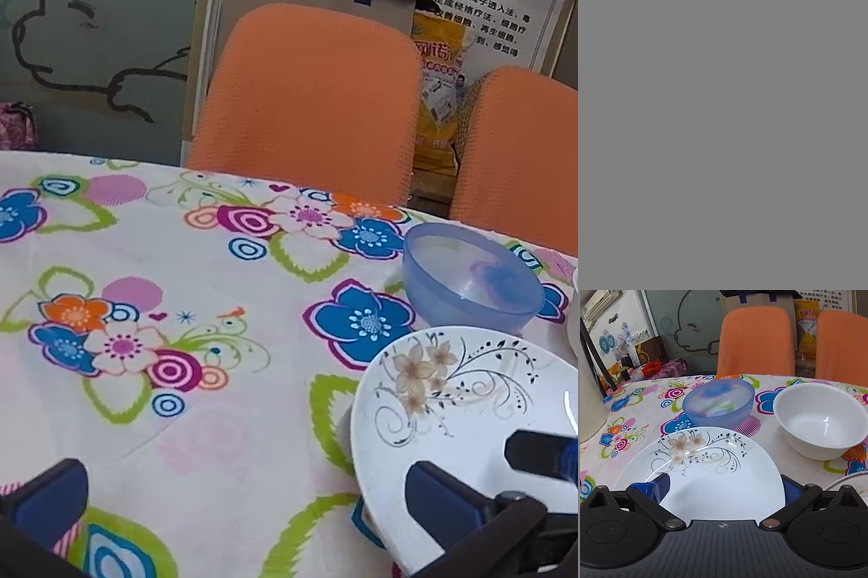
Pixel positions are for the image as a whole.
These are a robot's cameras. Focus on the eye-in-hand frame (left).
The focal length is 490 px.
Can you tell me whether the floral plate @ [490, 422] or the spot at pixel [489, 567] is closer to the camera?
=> the spot at pixel [489, 567]
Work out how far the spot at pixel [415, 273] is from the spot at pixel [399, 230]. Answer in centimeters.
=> 13 cm
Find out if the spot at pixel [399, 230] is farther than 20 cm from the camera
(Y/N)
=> Y
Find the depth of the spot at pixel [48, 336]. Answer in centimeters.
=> 24 cm
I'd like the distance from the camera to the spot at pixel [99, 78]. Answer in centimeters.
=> 127 cm
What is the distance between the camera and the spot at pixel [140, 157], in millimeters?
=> 1414 mm
